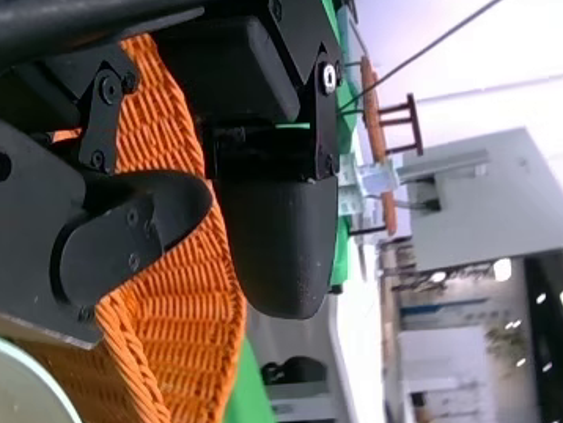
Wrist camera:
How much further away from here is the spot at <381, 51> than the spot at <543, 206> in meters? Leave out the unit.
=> 0.71
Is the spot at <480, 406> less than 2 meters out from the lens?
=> No
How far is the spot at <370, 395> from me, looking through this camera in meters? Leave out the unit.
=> 1.43
